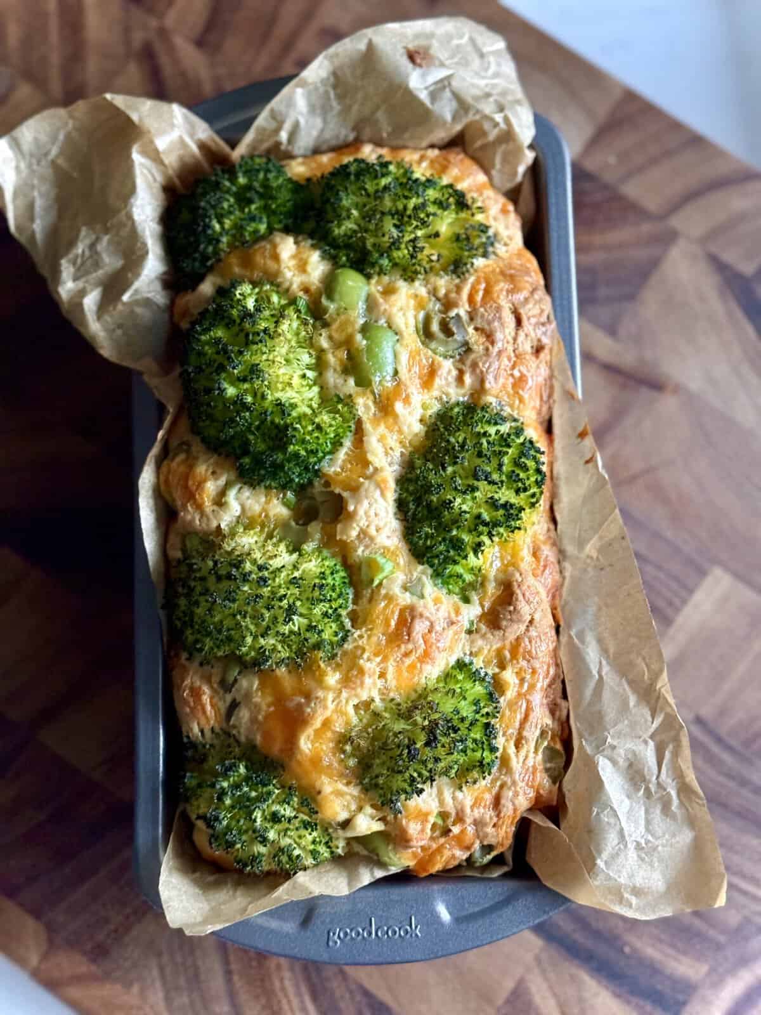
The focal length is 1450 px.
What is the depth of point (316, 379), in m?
0.418
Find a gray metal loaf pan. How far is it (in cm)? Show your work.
Location: (157, 736)
Edges: (285, 78), (322, 962)
Apparent size = √((322 − 285)² + (962 − 78)²) = 885 px
Actual size ≈ 25.6 cm
Distance from the camera = focal length × actual size / apparent size = 1450 × 25.6 / 885 = 41.9 cm
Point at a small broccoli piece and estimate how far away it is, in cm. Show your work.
Location: (261, 387)
Edges: (224, 287), (299, 488)
Apparent size = √((299 − 224)² + (488 − 287)²) = 215 px
Actual size ≈ 6.1 cm
Distance from the camera = focal length × actual size / apparent size = 1450 × 6.1 / 215 = 41.1 cm
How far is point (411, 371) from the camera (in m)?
0.421
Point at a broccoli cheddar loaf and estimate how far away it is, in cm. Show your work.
Location: (363, 515)
Edges: (353, 150), (368, 850)
Apparent size = √((368 − 353)² + (850 − 150)²) = 700 px
Actual size ≈ 20.1 cm
Distance from the camera = focal length × actual size / apparent size = 1450 × 20.1 / 700 = 41.6 cm
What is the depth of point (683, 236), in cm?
51.3
